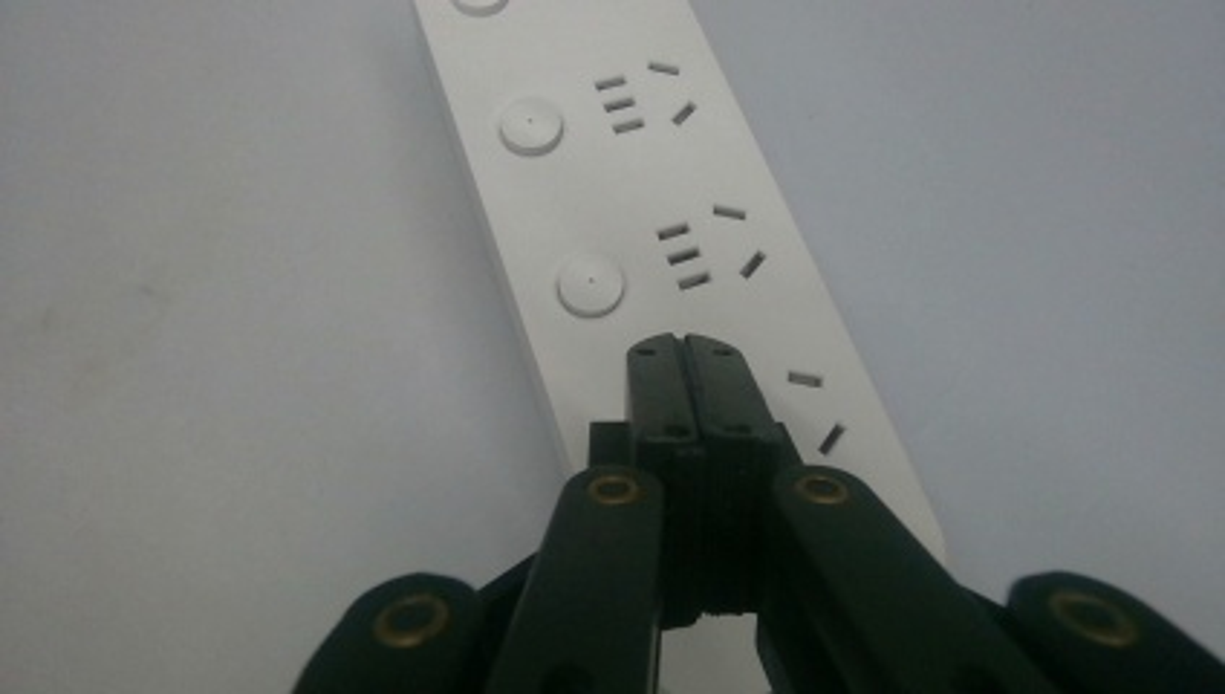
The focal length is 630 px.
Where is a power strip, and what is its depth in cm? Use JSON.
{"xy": [645, 235], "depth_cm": 13.9}
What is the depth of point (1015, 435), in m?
0.17
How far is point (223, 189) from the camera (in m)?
0.17
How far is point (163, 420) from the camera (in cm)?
15.0
